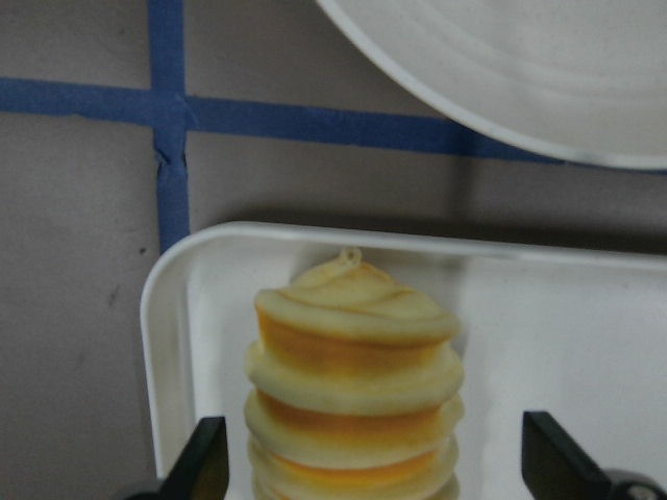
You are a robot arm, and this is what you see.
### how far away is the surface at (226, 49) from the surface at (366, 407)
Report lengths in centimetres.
~10.4cm

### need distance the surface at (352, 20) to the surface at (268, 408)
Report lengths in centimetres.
~9.8cm

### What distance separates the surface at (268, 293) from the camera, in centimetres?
~13.6cm

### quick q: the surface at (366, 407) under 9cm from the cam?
no

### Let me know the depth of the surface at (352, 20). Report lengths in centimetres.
~10.3cm

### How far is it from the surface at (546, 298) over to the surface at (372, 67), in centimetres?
~8.9cm

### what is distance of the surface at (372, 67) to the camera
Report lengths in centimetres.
~13.4cm

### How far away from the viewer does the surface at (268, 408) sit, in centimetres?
~13.1cm

